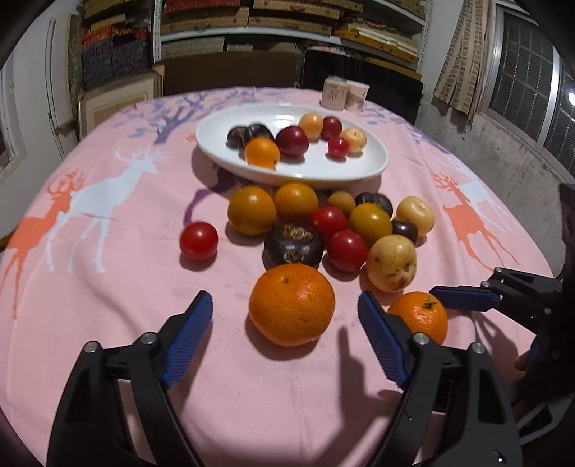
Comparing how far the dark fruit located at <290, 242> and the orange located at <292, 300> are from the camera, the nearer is the orange.
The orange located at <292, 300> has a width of 4.3 cm.
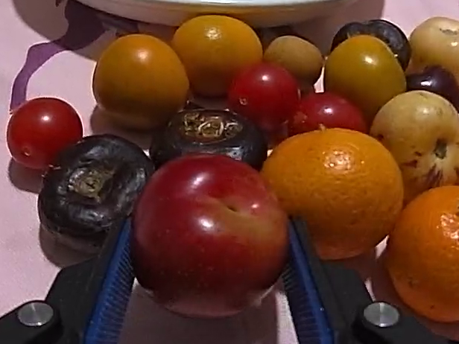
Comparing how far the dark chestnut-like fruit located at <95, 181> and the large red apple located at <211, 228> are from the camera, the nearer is the large red apple.
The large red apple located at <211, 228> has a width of 3.5 cm.
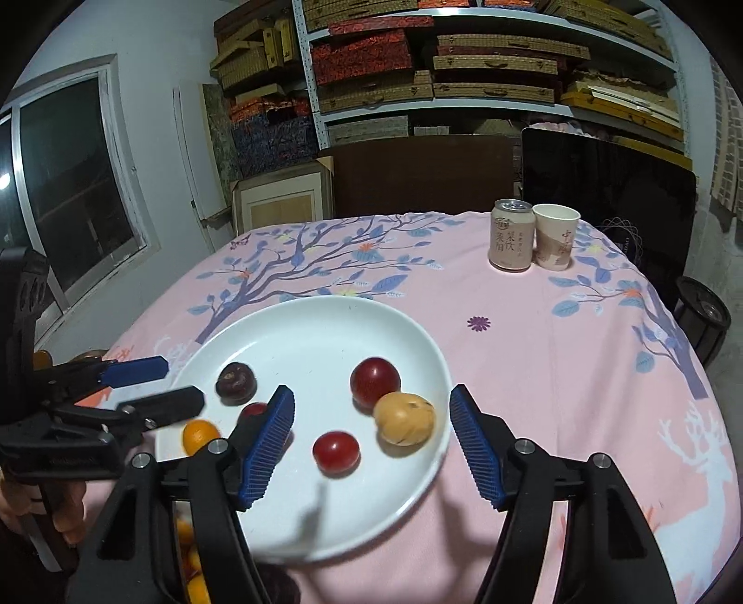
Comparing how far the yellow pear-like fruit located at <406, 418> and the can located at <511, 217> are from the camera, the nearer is the yellow pear-like fruit.
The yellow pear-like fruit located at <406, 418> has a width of 3.9 cm.
